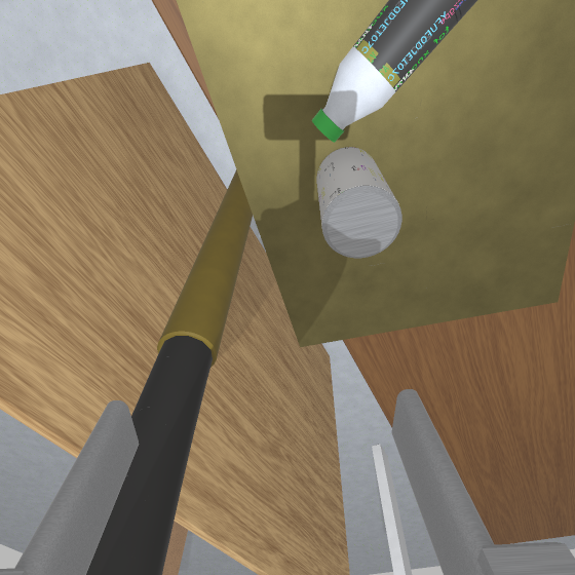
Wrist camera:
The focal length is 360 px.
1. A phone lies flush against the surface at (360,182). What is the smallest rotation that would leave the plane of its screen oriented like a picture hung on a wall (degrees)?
1
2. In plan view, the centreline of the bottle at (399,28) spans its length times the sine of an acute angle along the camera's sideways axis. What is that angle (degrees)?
37
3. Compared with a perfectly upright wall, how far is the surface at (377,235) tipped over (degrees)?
90
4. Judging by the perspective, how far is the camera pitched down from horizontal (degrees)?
54
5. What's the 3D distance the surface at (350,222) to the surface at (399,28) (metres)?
0.151
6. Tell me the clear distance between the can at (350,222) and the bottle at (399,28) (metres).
0.014
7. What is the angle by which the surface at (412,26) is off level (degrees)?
9
